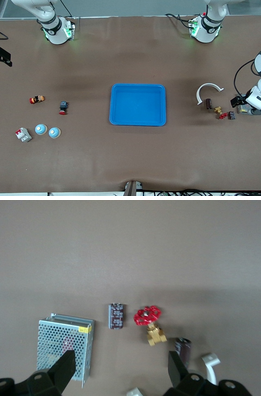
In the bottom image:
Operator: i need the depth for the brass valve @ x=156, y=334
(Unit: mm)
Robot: 300mm.
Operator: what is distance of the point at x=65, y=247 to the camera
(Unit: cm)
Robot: 32.1cm.
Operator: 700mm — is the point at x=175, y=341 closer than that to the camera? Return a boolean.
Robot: True
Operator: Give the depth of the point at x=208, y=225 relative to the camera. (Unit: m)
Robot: 0.293m.
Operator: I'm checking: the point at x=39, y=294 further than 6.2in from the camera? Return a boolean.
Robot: True
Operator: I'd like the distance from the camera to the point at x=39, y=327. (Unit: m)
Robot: 0.306m.
